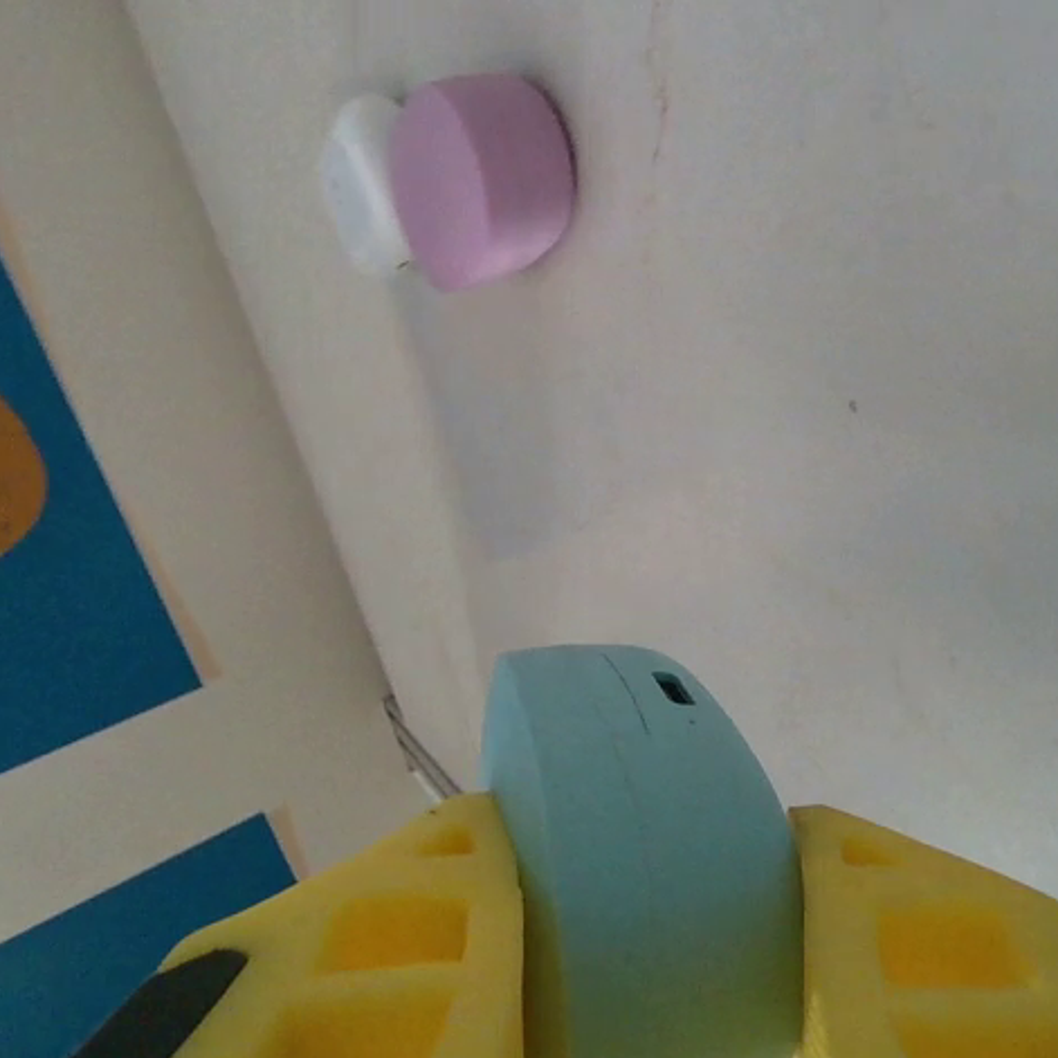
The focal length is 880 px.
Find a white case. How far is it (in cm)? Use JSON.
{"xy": [358, 180], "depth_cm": 25.2}
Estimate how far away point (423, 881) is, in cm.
7.4
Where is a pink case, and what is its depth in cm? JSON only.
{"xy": [481, 180], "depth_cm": 17.7}
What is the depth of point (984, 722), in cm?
14.9
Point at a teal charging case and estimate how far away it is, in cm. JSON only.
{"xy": [639, 854], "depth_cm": 7.6}
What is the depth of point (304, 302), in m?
0.46
